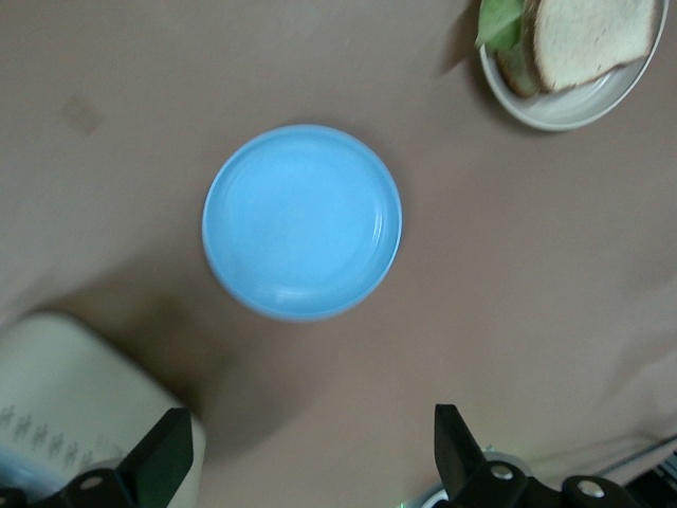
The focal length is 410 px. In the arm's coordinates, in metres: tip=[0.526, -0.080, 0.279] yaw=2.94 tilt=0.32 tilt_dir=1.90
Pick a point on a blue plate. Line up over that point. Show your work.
Blue plate: pixel (302, 219)
Where the gripper would land: (286, 225)
Error right in the image ≈ 0.016 m
Error up in the image ≈ 0.005 m
Image right, in the arm's axes = (cos(yaw), sin(yaw)) = (cos(2.94), sin(2.94)) = (-0.980, 0.200)
Image up, in the arm's axes = (-sin(yaw), cos(yaw)) = (-0.200, -0.980)
Move = error right · image right + error up · image up = 0.016 · (-0.980, 0.200) + 0.005 · (-0.200, -0.980) = (-0.017, -0.002) m
Goal = tip + move = (0.526, -0.080) + (-0.017, -0.002) = (0.509, -0.082) m
Length of the move = √((-0.017)² + (-0.002)²) = 0.017 m
Lined up to begin with (within 0.02 m)? 0.017 < 0.02, so yes
